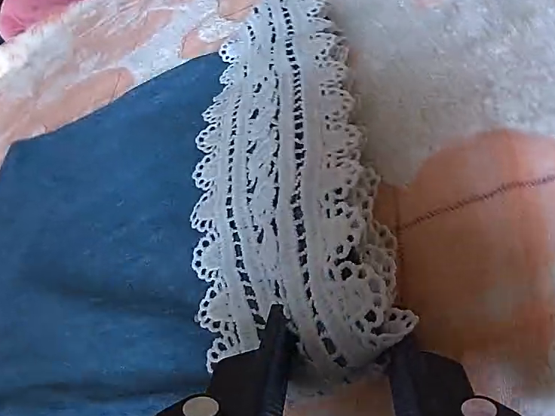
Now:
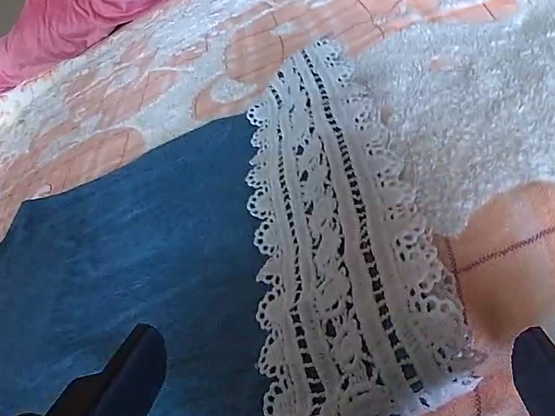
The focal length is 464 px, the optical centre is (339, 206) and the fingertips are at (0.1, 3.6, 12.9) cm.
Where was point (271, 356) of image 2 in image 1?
[213, 311]
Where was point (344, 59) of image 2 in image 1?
out of view
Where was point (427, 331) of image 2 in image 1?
[343, 302]
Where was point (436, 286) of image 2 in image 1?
[353, 250]
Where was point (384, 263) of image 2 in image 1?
[311, 219]
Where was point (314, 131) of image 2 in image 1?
[272, 68]
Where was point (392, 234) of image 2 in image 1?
[323, 186]
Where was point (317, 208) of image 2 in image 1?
[259, 149]
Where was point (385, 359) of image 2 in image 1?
[308, 331]
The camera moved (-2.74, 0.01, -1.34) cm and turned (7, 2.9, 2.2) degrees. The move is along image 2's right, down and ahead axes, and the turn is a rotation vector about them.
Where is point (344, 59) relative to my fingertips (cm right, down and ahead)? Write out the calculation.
In image 1: out of view, so can't triangulate
Depth by eye ≈ 23.3 cm
Right of the camera ≈ 0.2 cm
Down from the camera ≈ -7.6 cm
Offset = (right, down, depth) − fingertips = (0.2, -7.6, 23.3) − (0.1, 3.6, 12.9) = (0.1, -11.2, 10.4) cm
Would closing now pinch that exact spot? no
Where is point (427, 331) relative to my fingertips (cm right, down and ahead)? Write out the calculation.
In image 1: (343, 302)
Lens distortion: small
Corrected for the turn = (343, 302) rotated by (-7, -2.9, -2.2) degrees = (324, 363)
Disparity in x = 324 − 427 = -103 px
Pixels from centre = 324 − 339 = -15 px
Depth = (focal length × move right − pixels from centre × move ahead) ÷ disparity = (464 × (-2.74) − (-15) × (-1.34)) ÷ (-103) = (-1271.36 − 20.1) ÷ (-103) = -1291.46 ÷ (-103) = 12.5 cm
Right of the camera = (x − centre x) × depth ÷ focal length = (427 − 339) × 12.5 ÷ 464 = 2.4 cm
Down from the camera = (y − centre y) × depth ÷ focal length = (331 − 206) × 12.5 ÷ 464 = 3.4 cm
Offset = (right, down, depth) − fingertips = (2.4, 3.4, 12.5) − (0.1, 3.6, 12.9) = (2.3, -0.2, -0.4) cm
Would closing now pinch that exact spot? maybe
